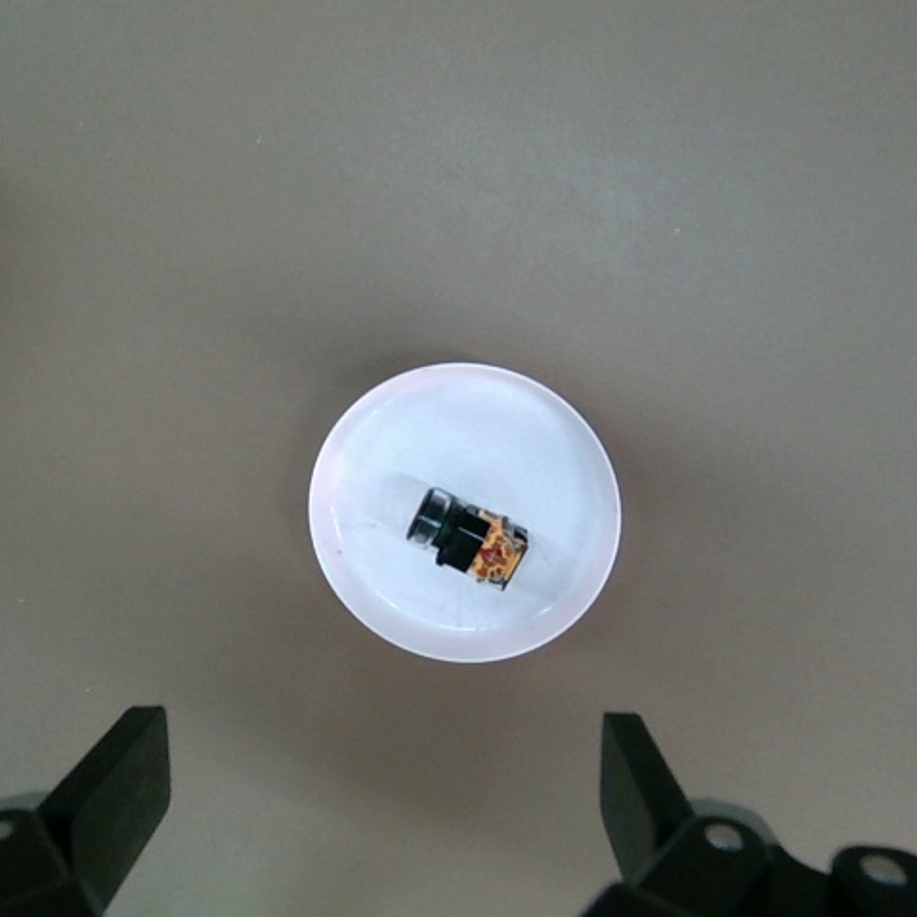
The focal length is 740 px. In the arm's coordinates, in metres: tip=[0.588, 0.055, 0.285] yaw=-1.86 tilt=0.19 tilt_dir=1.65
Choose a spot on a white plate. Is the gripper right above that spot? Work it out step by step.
White plate: at (484, 434)
Going straight down, the gripper lands at: (500, 475)
Offset right in the image ~ -0.009 m
Offset up in the image ~ 0.024 m
Image right, in the arm's axes = (cos(yaw), sin(yaw)) = (cos(-1.86), sin(-1.86)) = (-0.285, -0.958)
Image up, in the arm's axes = (-sin(yaw), cos(yaw)) = (0.958, -0.285)
Move = offset right * image right + offset up * image up = -0.009 * (-0.285, -0.958) + 0.024 * (0.958, -0.285) = (0.026, 0.002) m
Goal = tip + move = (0.588, 0.055) + (0.026, 0.002) = (0.614, 0.057) m
Distance to move = sqrt(0.026**2 + 0.002**2) = 0.026 m
Lined up (within 0.02 m)? 0.026 >= 0.02, so no
